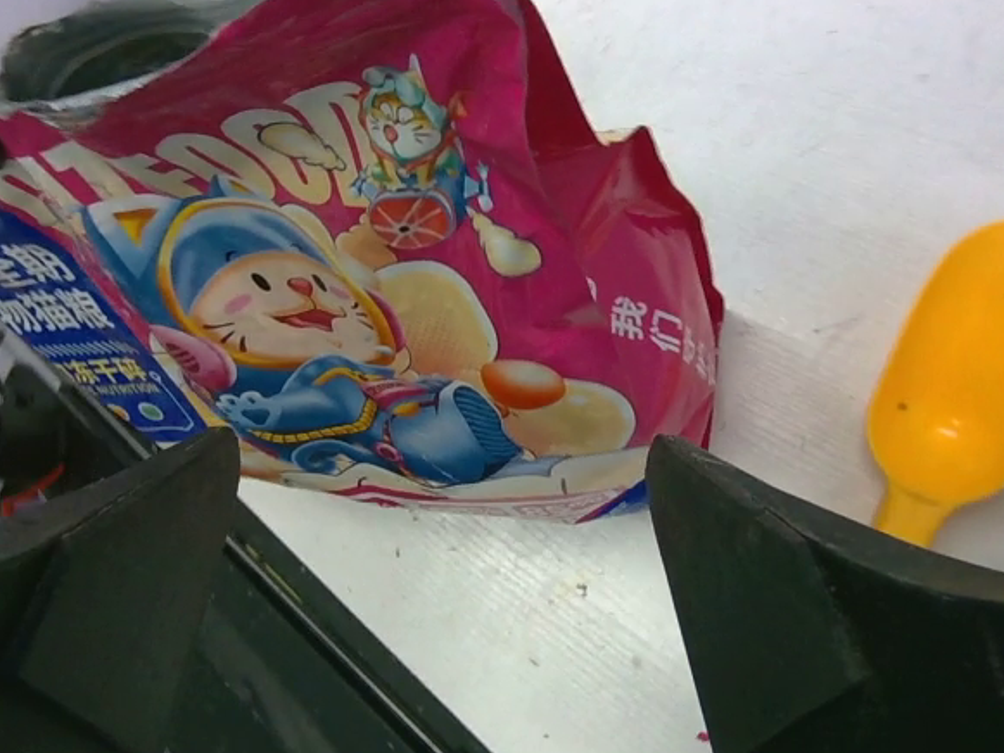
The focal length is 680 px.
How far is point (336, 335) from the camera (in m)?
0.226
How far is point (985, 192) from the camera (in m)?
0.327
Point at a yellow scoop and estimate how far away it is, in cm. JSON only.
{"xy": [940, 406], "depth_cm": 29.1}
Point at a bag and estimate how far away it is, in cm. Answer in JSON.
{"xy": [362, 218], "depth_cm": 18.3}
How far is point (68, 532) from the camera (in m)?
0.086
